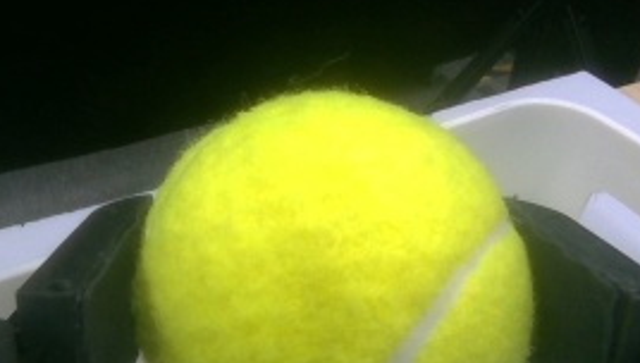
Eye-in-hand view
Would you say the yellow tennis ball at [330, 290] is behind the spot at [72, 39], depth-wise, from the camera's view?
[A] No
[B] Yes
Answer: [A] No
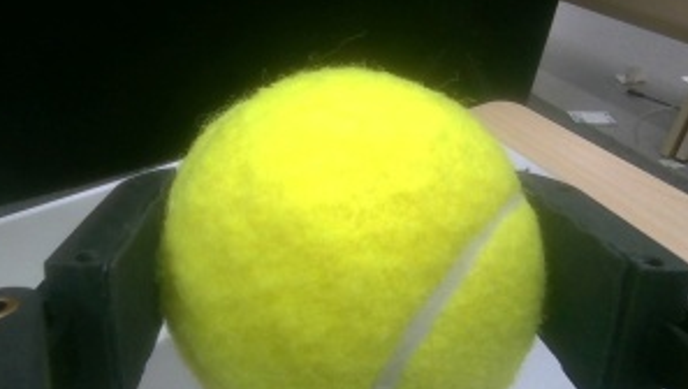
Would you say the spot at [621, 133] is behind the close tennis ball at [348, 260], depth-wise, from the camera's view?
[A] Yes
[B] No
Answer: [A] Yes
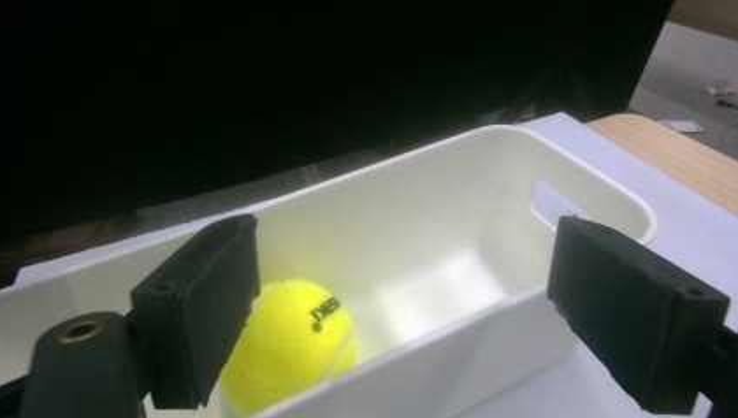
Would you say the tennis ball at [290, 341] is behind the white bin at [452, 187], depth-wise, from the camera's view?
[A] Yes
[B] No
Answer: [B] No
